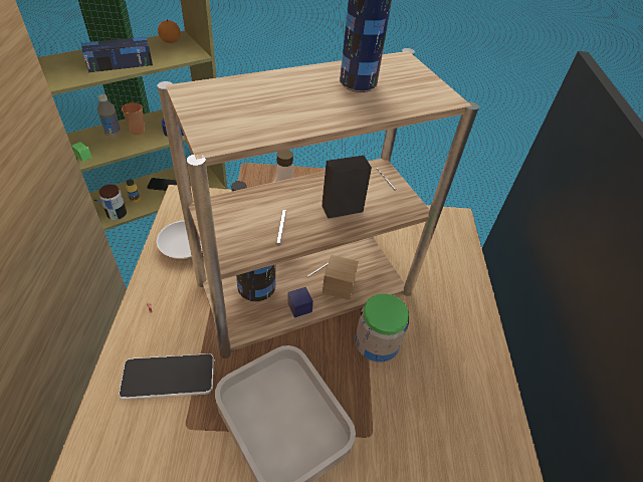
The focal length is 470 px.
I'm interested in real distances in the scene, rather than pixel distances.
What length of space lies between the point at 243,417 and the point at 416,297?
407 mm

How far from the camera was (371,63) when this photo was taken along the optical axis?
0.608 m

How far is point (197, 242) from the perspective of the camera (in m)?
0.831

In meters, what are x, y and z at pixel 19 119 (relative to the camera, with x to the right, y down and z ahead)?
(-0.561, -0.225, 0.870)

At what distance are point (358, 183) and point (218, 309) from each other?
289 mm

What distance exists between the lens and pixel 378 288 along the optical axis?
36.86 inches

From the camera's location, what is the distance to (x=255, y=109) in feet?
1.943

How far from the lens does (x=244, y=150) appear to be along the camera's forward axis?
534mm

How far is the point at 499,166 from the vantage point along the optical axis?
246.3 cm

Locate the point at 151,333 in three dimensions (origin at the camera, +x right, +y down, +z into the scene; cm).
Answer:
(-30.7, 16.8, 84.3)

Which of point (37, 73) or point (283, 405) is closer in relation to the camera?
point (283, 405)

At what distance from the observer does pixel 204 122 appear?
56.6 cm

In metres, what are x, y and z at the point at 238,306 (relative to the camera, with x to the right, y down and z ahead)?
(-0.156, 0.124, 0.883)

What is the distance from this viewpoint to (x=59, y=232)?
1.040 meters

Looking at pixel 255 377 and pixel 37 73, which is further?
pixel 37 73

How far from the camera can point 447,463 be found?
0.728 meters

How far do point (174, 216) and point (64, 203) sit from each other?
249 mm

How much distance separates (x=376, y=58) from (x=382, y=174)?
27.1cm

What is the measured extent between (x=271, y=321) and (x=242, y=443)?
0.231 m

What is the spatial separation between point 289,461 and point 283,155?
0.512 meters
